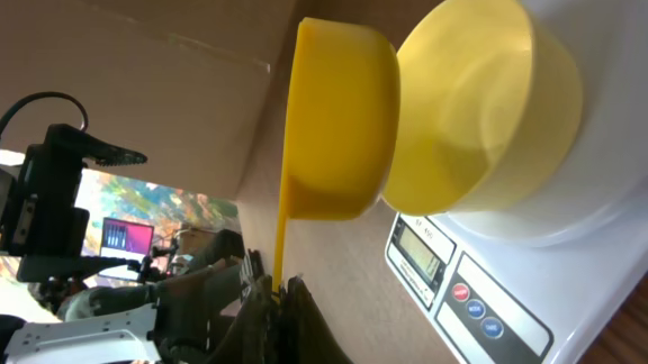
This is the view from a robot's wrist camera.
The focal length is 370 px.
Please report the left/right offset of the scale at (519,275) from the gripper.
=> 12.2 cm right
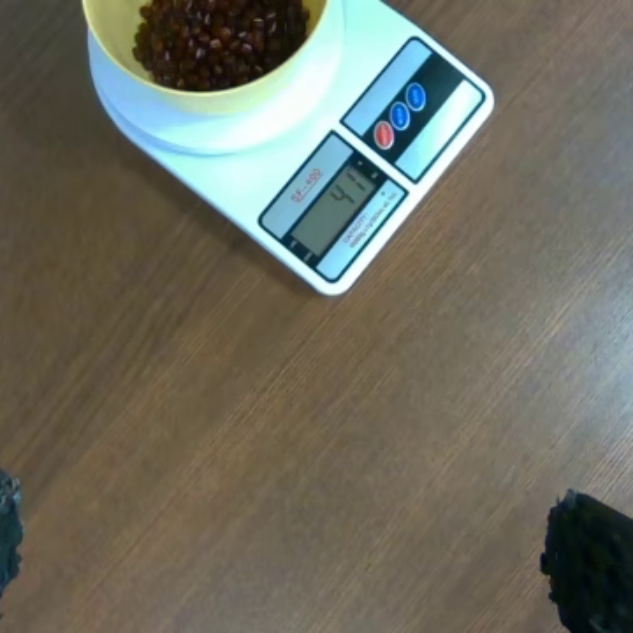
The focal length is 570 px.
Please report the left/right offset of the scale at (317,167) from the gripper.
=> 1.4 cm right
